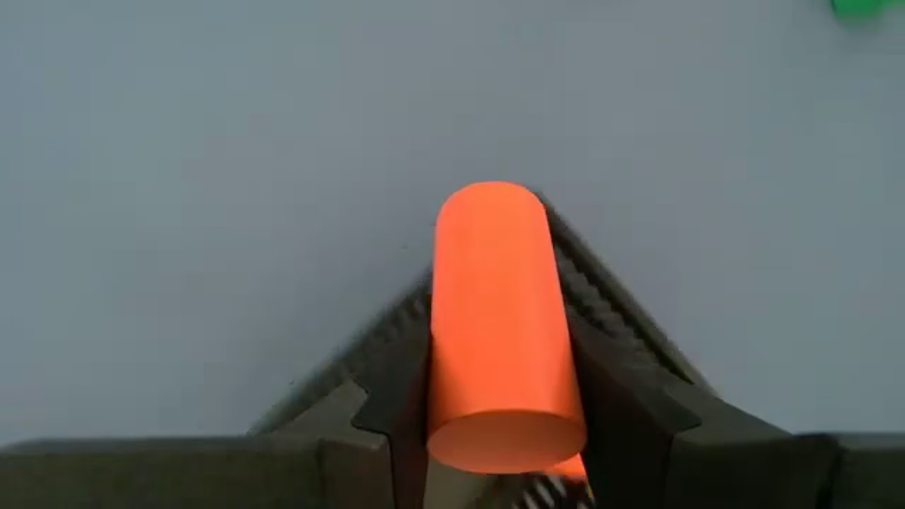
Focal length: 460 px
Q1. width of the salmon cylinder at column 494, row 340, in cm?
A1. 2.8 cm

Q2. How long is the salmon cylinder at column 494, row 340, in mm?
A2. 66 mm

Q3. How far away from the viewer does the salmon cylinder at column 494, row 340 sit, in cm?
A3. 8.6 cm

